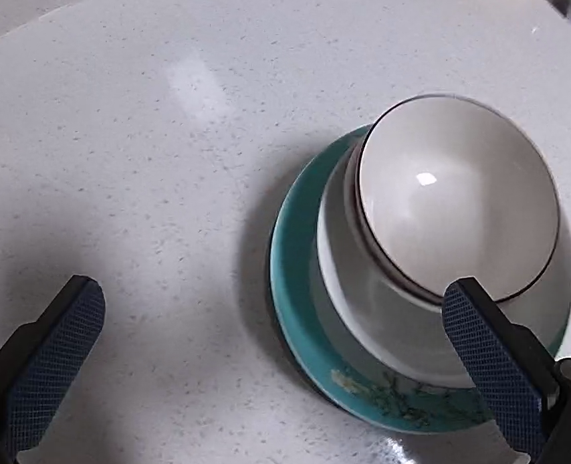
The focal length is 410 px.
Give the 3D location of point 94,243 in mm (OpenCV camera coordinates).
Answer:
(-132, 11, 267)

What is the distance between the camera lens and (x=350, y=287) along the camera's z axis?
191 millimetres

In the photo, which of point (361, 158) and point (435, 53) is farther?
point (435, 53)

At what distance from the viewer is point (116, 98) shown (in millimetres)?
312

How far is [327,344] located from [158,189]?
15.9 centimetres

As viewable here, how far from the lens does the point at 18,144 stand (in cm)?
29.0

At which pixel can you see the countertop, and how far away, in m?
[165,110], 0.310 m

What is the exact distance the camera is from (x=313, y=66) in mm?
337

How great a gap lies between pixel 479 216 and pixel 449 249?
26 millimetres

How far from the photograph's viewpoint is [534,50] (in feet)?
1.23

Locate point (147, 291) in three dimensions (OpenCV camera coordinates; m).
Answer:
(-0.089, 0.041, 0.259)

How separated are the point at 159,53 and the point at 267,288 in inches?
8.98

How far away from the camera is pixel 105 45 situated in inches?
13.10

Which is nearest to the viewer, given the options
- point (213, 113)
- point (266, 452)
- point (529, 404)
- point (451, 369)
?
point (529, 404)

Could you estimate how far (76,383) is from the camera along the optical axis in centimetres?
23.2

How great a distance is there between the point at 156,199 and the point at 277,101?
0.12m

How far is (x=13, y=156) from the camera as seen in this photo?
286mm

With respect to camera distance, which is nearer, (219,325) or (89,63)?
(219,325)
